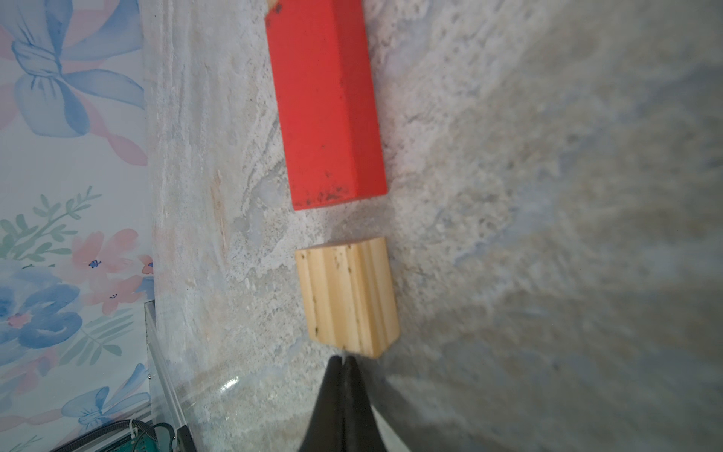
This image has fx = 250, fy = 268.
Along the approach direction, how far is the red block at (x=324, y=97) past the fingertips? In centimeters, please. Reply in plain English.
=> The remaining forward travel before the fingers are even with the red block at (x=324, y=97) is 1.4 cm.
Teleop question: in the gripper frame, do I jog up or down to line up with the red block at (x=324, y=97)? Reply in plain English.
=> In gripper coordinates, the vertical direction toward the red block at (x=324, y=97) is up.
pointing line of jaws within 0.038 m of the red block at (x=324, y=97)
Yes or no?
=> No
